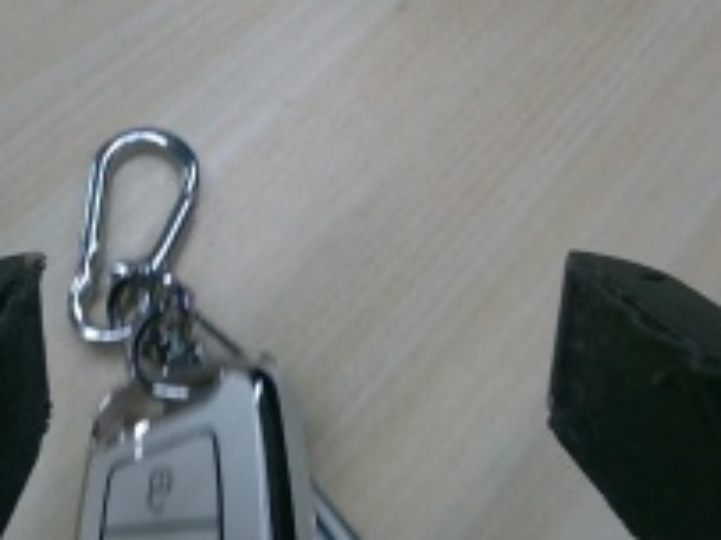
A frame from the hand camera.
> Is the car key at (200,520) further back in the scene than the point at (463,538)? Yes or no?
No.
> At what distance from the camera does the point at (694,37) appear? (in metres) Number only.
0.191
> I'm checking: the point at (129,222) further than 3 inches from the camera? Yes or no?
Yes.
